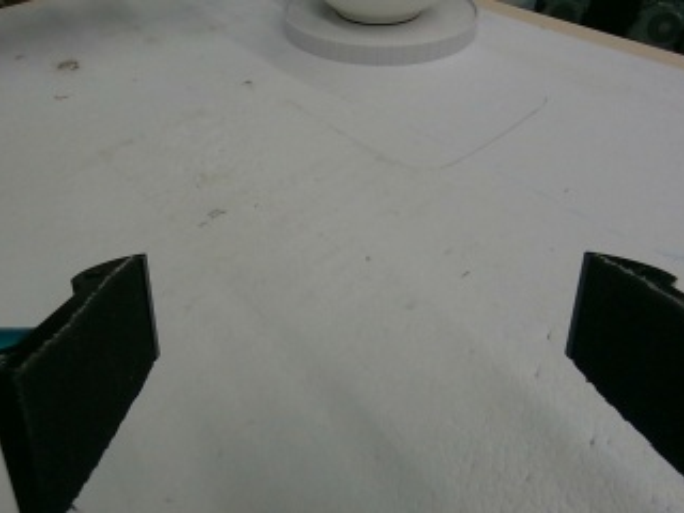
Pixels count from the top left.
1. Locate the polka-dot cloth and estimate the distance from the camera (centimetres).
I can't see the polka-dot cloth here.
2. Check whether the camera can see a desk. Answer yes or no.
yes
